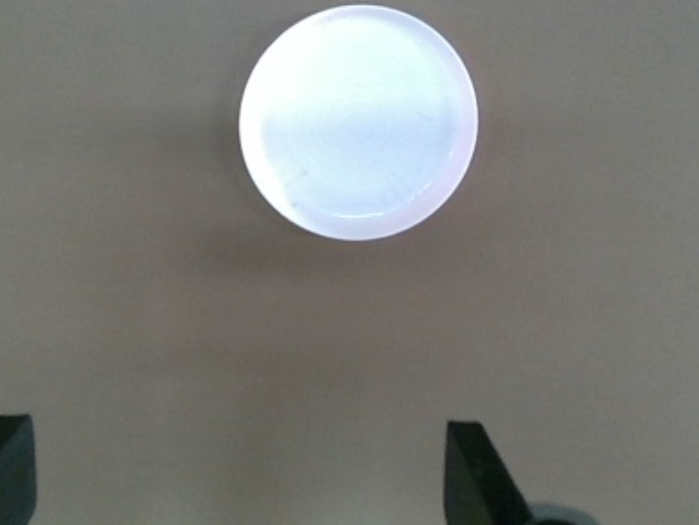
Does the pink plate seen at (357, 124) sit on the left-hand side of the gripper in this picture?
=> no
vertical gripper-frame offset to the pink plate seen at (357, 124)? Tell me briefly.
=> You need 0.060 m up.
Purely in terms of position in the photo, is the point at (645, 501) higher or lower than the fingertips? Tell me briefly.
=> The point at (645, 501) is lower in the photo.
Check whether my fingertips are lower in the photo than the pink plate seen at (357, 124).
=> Yes.
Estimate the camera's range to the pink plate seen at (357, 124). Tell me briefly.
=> I'd say 0.557 m.
